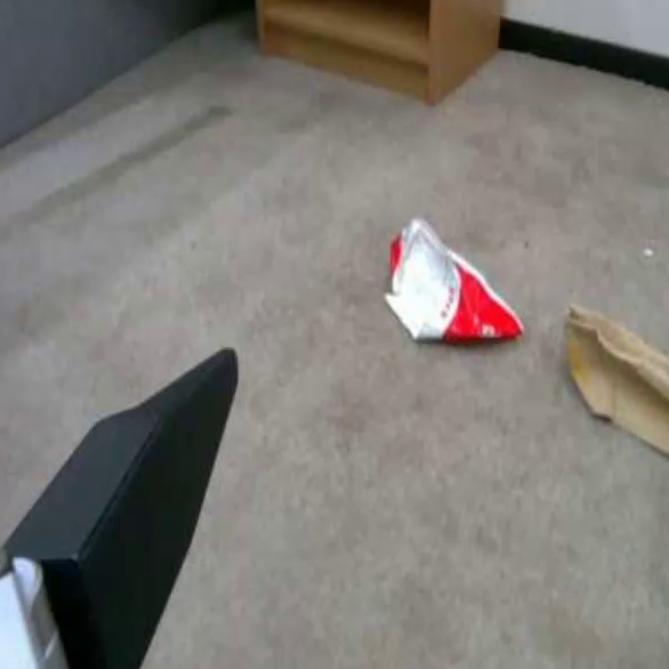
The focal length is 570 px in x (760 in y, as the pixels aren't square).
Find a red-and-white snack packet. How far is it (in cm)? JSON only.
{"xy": [446, 290], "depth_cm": 58.2}
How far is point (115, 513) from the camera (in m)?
0.080
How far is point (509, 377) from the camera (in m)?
0.554
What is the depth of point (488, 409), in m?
0.525
